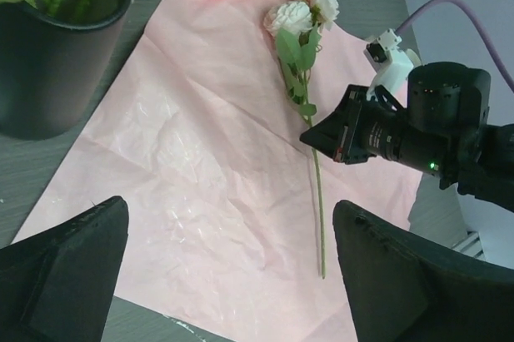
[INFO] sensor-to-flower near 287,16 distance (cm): 51.3
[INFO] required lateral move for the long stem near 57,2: left
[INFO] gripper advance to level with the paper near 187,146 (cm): 20.7
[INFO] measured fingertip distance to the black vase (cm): 14.5
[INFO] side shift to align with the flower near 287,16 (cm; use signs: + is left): -7.9
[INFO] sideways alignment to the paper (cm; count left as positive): 5.5
